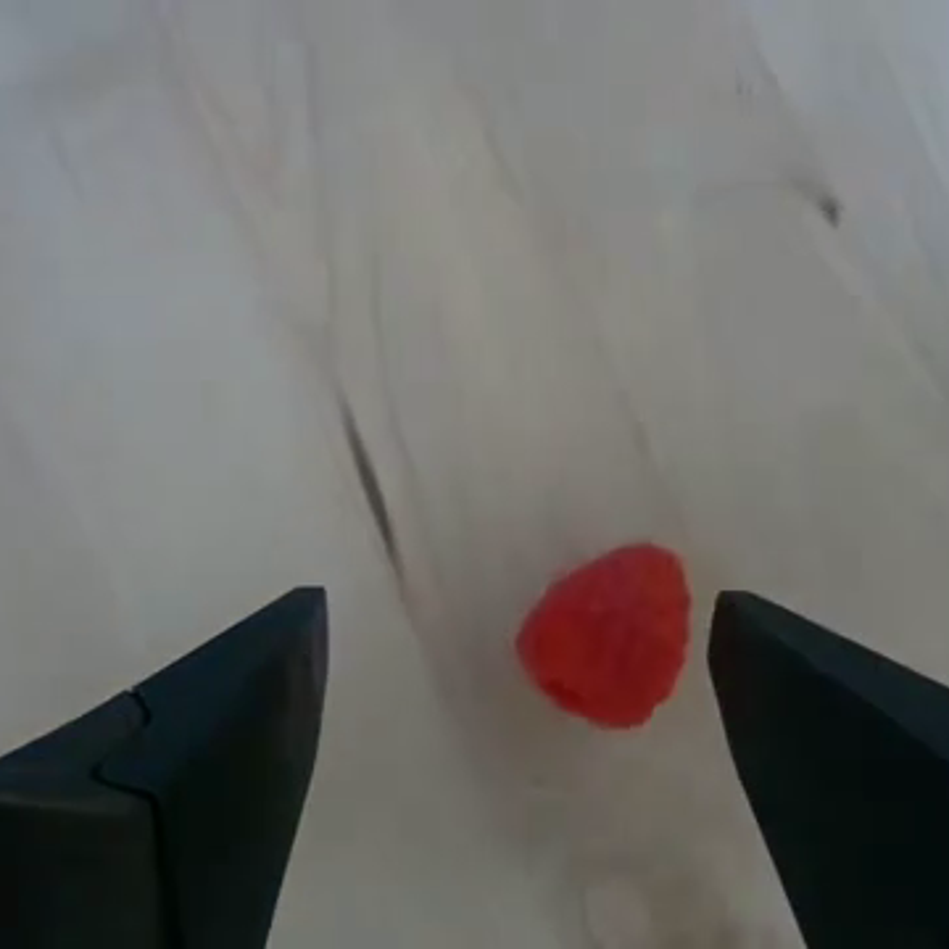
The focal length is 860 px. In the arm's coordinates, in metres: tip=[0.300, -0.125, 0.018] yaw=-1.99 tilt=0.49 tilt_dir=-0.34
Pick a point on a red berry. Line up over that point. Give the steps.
Red berry: pixel (604, 633)
Spot straight below the gripper: (520, 626)
Offset right in the image: about 0.012 m
Offset up in the image: about -0.001 m
Image right, in the arm's axes = (cos(yaw), sin(yaw)) = (cos(-1.99), sin(-1.99)) = (-0.407, -0.913)
Image up, in the arm's axes = (-sin(yaw), cos(yaw)) = (0.913, -0.407)
Move = offset right * image right + offset up * image up = 0.012 * (-0.407, -0.913) + (-0.001) * (0.913, -0.407) = (-0.006, -0.011) m
Target = tip + move = (0.300, -0.125) + (-0.006, -0.011) = (0.294, -0.136) m
Length of the move = sqrt((-0.006)^2 + (-0.011)^2) = 0.013 m
Lined up to begin with (within 0.02 m)? 0.013 < 0.02, so yes
